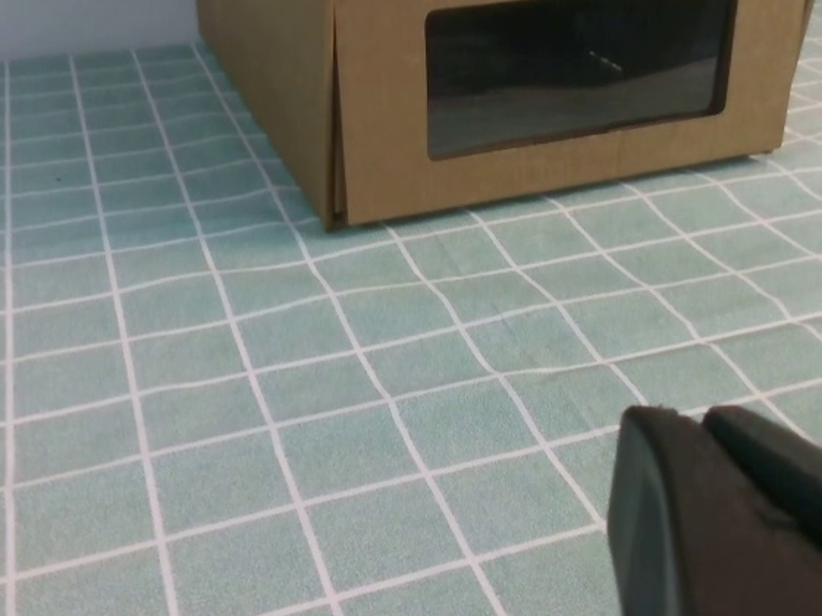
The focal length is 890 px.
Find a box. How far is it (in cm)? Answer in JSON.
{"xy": [419, 65], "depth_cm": 42.6}
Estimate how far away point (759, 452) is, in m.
0.10
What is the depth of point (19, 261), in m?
0.45
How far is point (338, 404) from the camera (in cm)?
35.4
